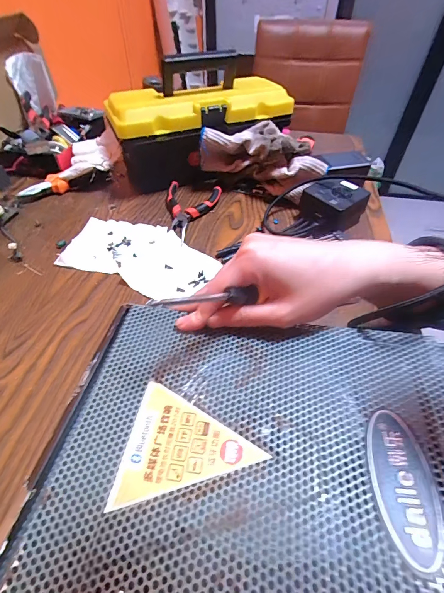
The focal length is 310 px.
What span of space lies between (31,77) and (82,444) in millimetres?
694

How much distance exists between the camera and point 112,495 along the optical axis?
15.8 cm

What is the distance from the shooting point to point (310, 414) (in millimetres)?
182

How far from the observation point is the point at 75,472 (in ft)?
0.587

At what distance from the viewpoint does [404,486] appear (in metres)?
0.147

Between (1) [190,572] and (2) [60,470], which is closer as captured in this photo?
(1) [190,572]

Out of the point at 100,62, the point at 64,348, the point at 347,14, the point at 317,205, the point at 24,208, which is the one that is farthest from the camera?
the point at 100,62

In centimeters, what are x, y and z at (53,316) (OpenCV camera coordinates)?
(-19.7, 2.4, 36.1)

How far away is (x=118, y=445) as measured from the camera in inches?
7.42

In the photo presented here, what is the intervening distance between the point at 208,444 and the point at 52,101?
28.93 inches

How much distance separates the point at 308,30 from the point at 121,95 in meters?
0.806

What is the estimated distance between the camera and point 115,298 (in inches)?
14.97

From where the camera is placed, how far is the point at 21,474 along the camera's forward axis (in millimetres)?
251

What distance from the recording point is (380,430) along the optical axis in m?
0.169

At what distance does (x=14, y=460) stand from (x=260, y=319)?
24.2 centimetres

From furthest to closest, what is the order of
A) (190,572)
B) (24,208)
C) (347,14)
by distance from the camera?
(347,14), (24,208), (190,572)

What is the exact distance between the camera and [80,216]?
485 millimetres

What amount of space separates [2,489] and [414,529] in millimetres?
288

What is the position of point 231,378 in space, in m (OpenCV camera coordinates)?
(0.006, 0.053, 0.201)

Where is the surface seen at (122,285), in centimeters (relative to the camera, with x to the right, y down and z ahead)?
(-12.6, -1.4, 39.2)

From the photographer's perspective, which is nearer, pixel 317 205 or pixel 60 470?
pixel 60 470

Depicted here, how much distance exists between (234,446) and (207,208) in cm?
39.6

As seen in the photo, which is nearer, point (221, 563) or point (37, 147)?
point (221, 563)
